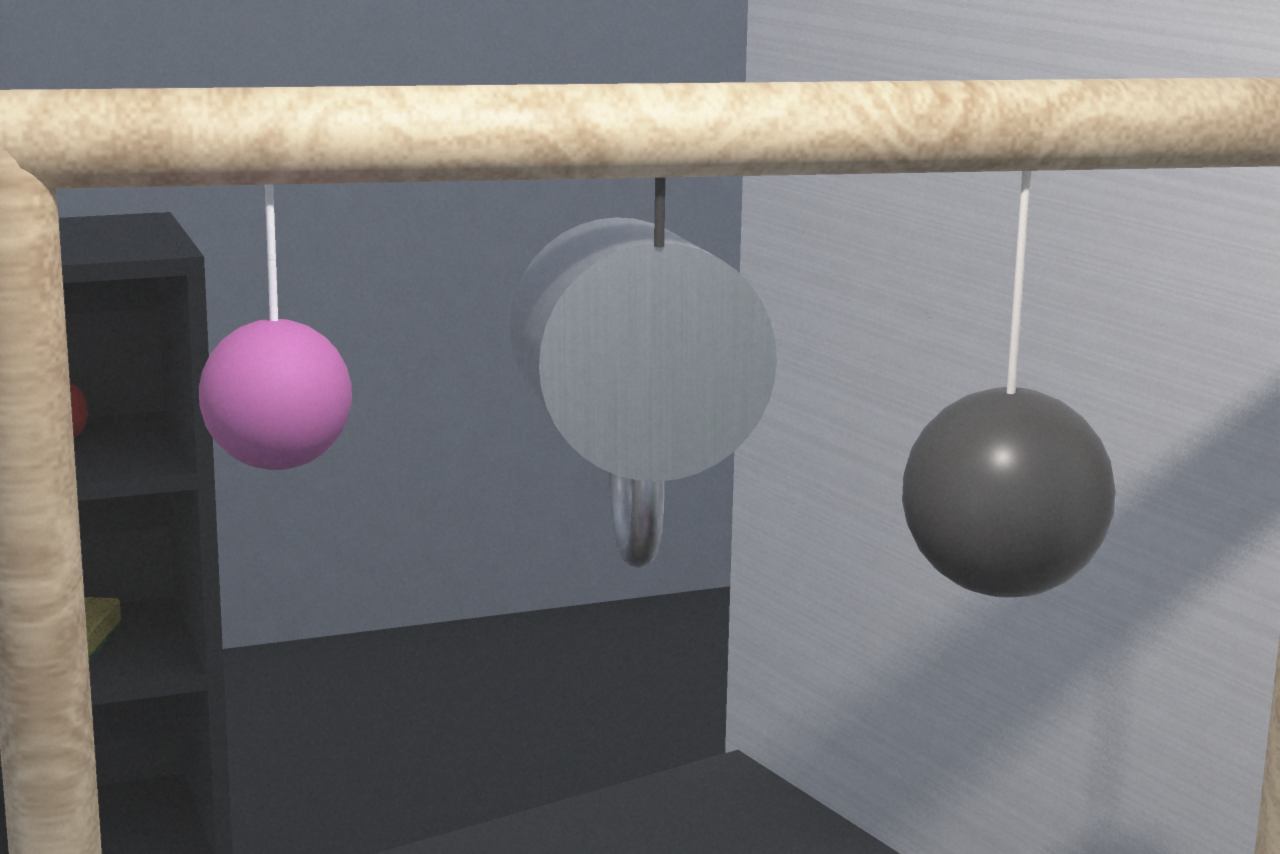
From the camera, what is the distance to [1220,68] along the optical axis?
805 mm

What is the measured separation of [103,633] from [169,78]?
1386mm

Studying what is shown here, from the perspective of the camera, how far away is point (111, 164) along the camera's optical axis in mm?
553

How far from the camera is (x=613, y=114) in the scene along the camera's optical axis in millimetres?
574

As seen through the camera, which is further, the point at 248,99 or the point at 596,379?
the point at 596,379

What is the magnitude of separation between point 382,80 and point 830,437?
226.3cm

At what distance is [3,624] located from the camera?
1.924ft

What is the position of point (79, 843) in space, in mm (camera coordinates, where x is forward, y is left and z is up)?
(610, 164, -122)

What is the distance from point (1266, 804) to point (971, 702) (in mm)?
298

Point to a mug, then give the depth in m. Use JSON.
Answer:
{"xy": [642, 361], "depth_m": 0.605}

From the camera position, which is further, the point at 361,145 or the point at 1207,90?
the point at 1207,90

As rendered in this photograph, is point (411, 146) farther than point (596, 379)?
No

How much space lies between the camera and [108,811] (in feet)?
6.571

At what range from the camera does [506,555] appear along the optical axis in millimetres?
3492

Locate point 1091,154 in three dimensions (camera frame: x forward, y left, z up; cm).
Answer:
(60.4, -13.1, 7.9)

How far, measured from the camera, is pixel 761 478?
1.104m

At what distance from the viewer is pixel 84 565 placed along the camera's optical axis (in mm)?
1985

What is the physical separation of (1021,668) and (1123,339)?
0.564 ft
